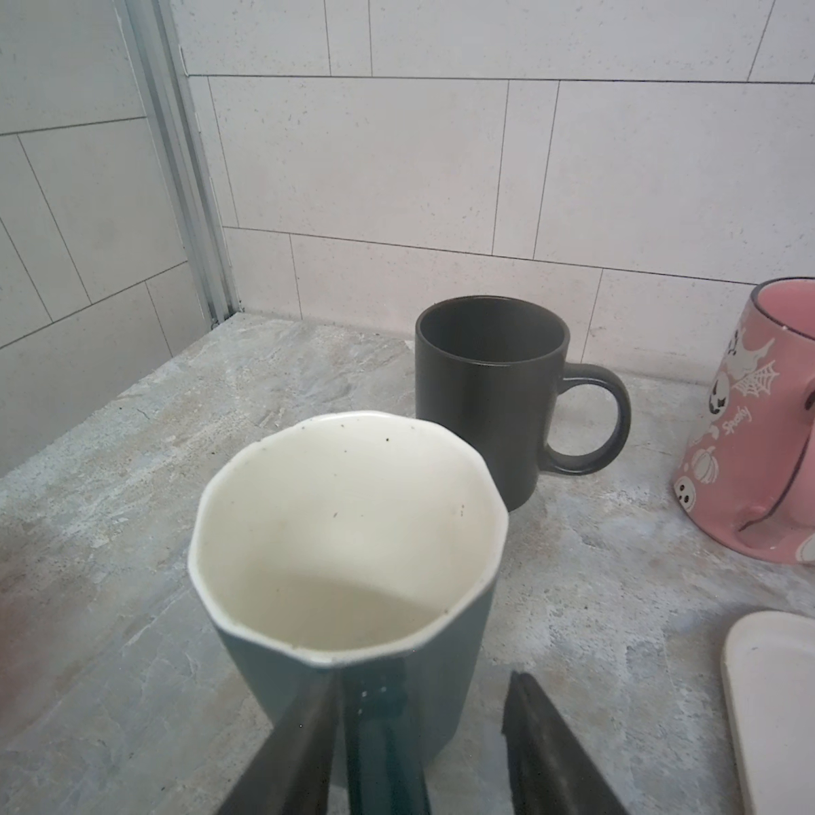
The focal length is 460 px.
What's the along-axis gap between the gripper tips and the black mug at column 496, row 371?
Options: 138 millimetres | 385 millimetres | 82 millimetres | 230 millimetres
138 millimetres
Is the black mug at column 496, row 371 left or right of the gripper, and by how much?
Options: left 35 millimetres | right 35 millimetres
right 35 millimetres
Does the robot need to move its hand up or down, as its camera sees things, to point at the black mug at column 496, row 371?
Options: up | down
up
